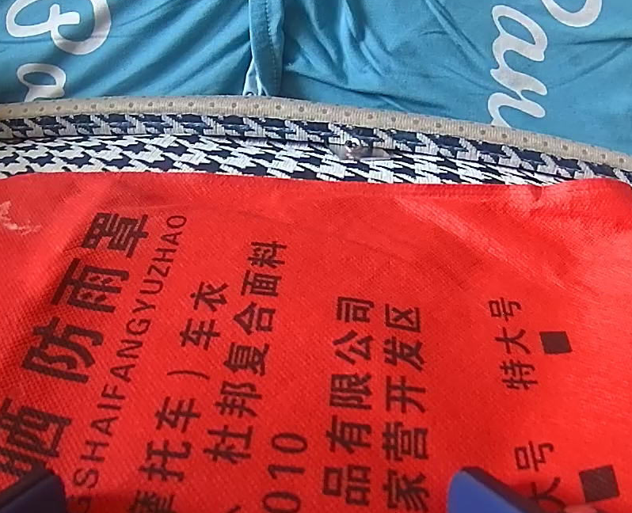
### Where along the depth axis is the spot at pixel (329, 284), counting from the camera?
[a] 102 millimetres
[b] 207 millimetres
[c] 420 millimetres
b

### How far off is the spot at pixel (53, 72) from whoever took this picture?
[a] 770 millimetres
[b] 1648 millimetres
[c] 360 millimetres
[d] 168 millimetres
c

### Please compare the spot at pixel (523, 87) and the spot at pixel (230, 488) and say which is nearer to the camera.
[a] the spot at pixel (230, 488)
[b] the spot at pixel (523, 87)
a

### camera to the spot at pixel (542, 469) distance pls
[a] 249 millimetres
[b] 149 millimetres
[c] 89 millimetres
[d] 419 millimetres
b

